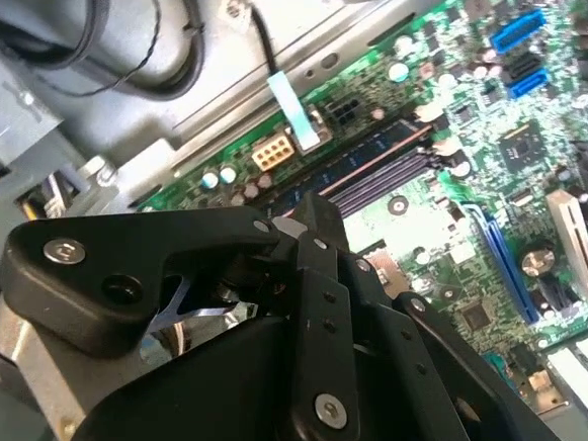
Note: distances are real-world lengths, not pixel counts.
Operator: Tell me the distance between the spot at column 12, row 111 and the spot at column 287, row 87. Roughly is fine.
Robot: around 11 centimeters
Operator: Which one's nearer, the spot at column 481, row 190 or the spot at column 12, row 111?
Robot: the spot at column 12, row 111
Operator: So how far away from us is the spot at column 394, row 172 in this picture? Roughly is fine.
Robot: around 21 centimeters
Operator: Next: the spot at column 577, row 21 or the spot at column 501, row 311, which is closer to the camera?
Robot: the spot at column 577, row 21
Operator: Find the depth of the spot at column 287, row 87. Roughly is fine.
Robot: around 18 centimeters
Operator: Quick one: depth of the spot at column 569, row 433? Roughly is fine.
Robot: around 24 centimeters
